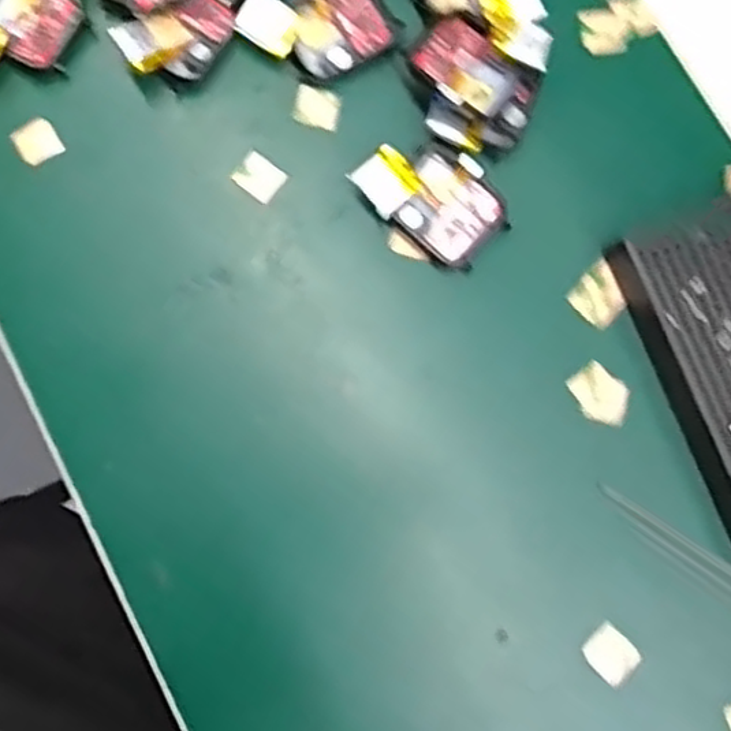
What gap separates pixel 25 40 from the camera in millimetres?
345

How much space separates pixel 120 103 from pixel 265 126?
62 mm

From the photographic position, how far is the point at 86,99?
353mm

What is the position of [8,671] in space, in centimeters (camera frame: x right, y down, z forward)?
(-15.0, 12.8, 37.2)

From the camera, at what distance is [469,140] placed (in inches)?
13.39

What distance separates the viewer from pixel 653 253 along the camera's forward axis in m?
0.343

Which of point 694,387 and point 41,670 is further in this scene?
point 41,670

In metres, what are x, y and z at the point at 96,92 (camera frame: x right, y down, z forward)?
(-0.112, -0.114, 0.353)

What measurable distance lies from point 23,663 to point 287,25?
291mm

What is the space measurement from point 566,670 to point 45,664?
216mm

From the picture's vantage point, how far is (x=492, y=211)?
0.350 metres

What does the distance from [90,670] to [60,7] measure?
28.5cm

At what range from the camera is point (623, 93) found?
1.203 ft

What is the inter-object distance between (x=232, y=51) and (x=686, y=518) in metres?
0.256

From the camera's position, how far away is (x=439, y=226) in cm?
34.9

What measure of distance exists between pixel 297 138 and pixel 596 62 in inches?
5.06

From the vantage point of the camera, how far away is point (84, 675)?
387mm

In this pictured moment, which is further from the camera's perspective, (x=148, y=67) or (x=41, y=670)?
(x=41, y=670)

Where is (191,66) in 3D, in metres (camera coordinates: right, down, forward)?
(-0.071, -0.123, 0.348)

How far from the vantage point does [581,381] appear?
0.352m
